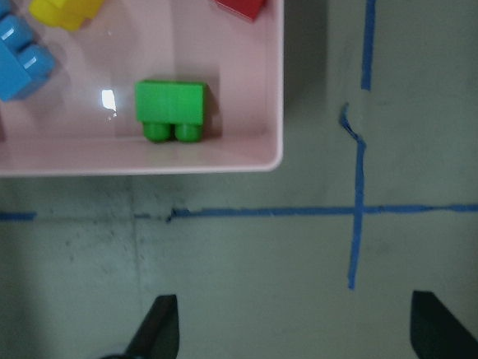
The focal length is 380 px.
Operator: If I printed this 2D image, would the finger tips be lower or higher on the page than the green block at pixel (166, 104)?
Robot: In the 2D image, the finger tips appear lower than the green block at pixel (166, 104).
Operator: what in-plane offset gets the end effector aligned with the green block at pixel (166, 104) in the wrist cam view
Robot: Aiming the tool tip at the green block at pixel (166, 104) without moving forward requires 10.5 cm left and 9.1 cm up.
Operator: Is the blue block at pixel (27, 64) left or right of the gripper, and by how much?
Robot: The sideways correction needed to align the end effector with the blue block at pixel (27, 64) is 23.0 cm left.
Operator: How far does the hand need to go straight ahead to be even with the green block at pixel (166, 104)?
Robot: In the gripper's forward direction, the gap from the tips to the green block at pixel (166, 104) measures 21.5 cm.
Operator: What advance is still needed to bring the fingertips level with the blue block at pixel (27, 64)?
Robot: Only counting the approach direction, the blue block at pixel (27, 64) is forward of the fingertip plane by 20.5 cm.
